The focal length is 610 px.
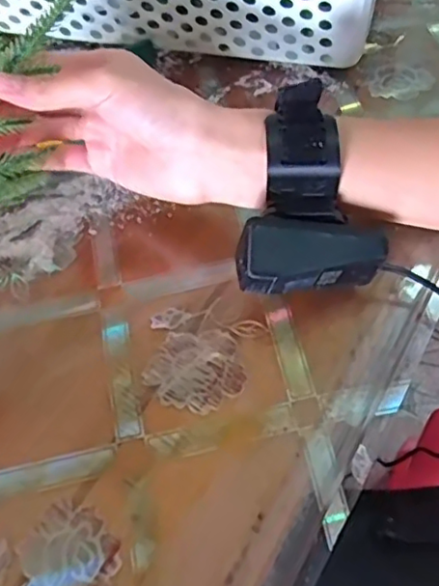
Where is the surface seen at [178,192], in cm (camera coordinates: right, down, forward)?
(-2.0, -5.0, 30.2)

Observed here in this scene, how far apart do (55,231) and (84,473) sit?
13.0 cm

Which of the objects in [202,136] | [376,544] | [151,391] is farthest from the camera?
[376,544]

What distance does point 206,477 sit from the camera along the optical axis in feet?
0.974

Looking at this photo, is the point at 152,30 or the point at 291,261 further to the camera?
the point at 152,30

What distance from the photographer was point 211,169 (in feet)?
0.954

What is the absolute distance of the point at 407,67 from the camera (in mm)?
379

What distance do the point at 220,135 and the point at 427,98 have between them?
16.6 cm

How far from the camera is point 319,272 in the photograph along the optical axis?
0.287 meters

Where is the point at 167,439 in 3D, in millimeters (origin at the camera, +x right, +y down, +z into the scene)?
(-23, 66, 308)

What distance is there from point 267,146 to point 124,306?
0.119m

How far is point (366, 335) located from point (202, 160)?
0.400ft

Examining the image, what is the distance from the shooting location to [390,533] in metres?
0.370

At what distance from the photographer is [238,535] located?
28.7 cm

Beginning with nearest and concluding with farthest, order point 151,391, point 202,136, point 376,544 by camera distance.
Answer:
point 202,136 → point 151,391 → point 376,544

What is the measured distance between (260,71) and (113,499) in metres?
0.261

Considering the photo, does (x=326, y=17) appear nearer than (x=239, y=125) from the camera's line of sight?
No

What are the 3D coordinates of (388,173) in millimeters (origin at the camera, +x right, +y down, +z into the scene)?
(83, -59, 289)

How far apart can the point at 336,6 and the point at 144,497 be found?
0.886ft

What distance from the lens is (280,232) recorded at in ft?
0.937

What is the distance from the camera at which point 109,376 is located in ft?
1.064

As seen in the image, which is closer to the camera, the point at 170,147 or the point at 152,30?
the point at 170,147

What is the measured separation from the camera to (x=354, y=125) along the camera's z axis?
29.7cm
